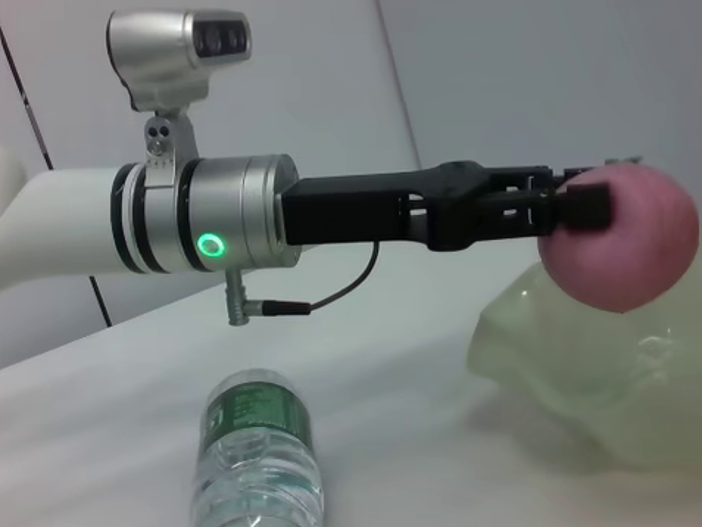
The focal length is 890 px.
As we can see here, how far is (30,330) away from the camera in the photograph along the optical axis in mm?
837

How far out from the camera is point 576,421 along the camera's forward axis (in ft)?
1.25

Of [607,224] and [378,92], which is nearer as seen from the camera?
[607,224]

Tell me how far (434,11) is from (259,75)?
17.9 centimetres

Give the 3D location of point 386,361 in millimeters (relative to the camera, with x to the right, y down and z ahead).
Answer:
(24, 66, 597)

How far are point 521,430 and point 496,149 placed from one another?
385 mm

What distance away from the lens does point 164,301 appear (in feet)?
2.90

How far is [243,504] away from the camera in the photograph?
0.37 m

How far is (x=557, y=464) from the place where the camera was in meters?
0.43

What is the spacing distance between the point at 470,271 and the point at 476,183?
34.1 centimetres

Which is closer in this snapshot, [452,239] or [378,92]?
[452,239]

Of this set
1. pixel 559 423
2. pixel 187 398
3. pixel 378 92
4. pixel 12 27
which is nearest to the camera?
pixel 559 423

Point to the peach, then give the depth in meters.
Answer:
(618, 237), 0.364 meters

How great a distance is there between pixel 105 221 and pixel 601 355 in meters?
0.28

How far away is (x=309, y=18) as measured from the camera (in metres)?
0.87

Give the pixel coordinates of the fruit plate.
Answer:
(677, 383)

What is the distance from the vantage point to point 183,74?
38.9cm

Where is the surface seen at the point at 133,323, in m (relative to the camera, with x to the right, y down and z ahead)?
(-0.201, 0.055, 0.817)

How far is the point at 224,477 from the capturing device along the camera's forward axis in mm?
385
